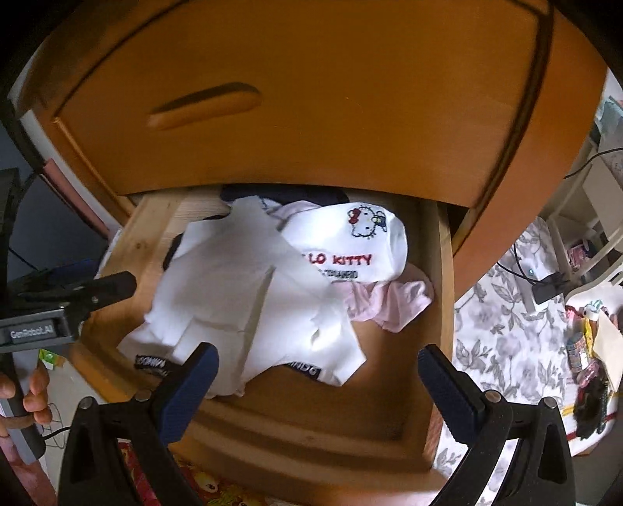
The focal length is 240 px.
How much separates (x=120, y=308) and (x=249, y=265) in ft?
0.66

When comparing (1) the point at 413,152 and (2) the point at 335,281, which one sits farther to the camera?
(2) the point at 335,281

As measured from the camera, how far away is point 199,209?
0.31 meters

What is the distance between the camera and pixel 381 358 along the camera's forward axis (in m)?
0.20

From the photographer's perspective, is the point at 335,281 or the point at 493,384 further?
the point at 493,384

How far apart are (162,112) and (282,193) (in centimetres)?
14.0

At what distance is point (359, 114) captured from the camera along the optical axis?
10.5 cm

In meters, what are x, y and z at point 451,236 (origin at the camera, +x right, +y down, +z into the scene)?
(0.116, -0.032, 0.180)

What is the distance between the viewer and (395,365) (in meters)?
0.20

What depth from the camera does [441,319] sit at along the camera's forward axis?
0.488 ft

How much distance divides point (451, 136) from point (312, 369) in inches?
7.94

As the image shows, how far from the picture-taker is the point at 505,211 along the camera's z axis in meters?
0.12

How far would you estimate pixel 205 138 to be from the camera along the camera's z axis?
5.31 inches

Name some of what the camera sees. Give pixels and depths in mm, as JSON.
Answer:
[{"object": "open drawer", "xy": [312, 420], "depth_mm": 180}]

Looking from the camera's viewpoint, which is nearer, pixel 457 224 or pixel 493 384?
pixel 457 224

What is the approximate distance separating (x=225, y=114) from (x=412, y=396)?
24.9 cm

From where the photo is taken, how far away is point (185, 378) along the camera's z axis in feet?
0.25

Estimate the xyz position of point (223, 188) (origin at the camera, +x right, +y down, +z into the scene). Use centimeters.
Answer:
(-10.0, -9.2, 23.3)
